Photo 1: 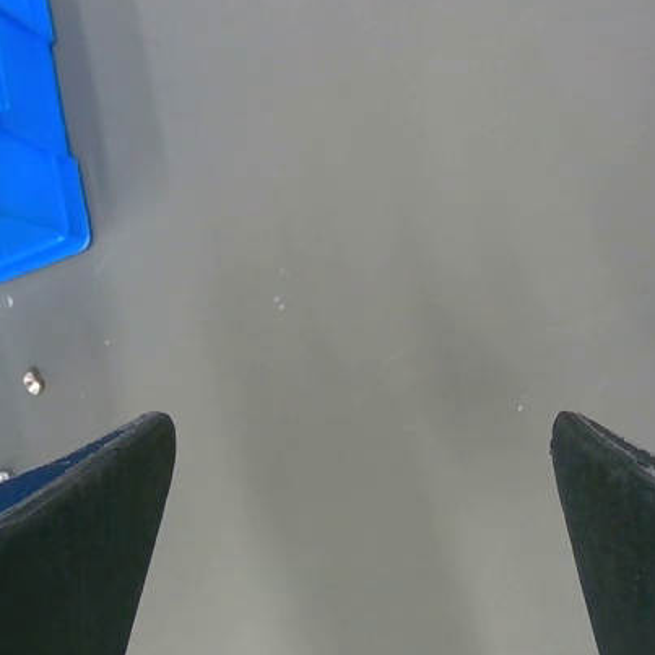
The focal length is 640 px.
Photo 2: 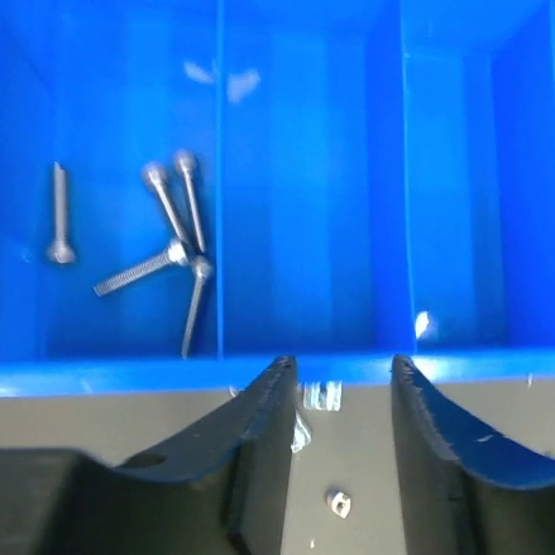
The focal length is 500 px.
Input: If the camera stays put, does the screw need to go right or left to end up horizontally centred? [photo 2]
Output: right
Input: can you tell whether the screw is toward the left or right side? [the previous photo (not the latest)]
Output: left
